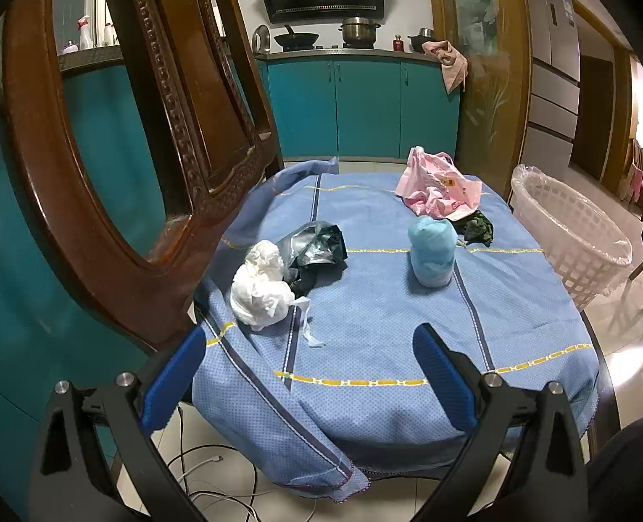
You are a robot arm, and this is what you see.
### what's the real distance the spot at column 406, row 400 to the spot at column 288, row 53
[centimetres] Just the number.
177

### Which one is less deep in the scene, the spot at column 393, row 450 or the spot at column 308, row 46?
spot at column 393, row 450

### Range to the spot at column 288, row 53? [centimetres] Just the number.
122

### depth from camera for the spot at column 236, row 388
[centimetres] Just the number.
16

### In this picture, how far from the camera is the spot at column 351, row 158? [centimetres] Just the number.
169

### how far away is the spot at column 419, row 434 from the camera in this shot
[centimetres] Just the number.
15

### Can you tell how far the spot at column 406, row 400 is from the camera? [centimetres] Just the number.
16

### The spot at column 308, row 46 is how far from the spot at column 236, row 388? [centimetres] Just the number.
197

